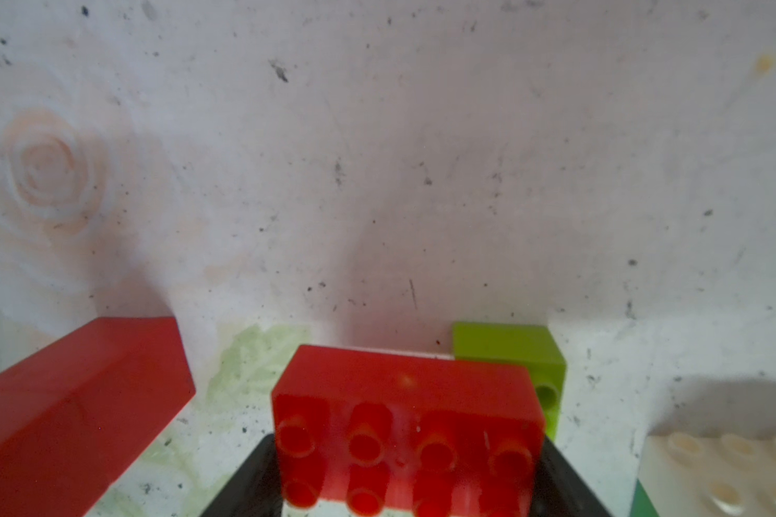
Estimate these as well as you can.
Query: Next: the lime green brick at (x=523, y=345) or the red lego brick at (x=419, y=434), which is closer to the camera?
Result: The red lego brick is the nearer one.
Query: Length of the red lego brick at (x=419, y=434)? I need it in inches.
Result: My estimate is 2.4 inches.
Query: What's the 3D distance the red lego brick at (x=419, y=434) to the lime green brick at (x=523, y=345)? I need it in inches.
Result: Straight line: 1.8 inches.
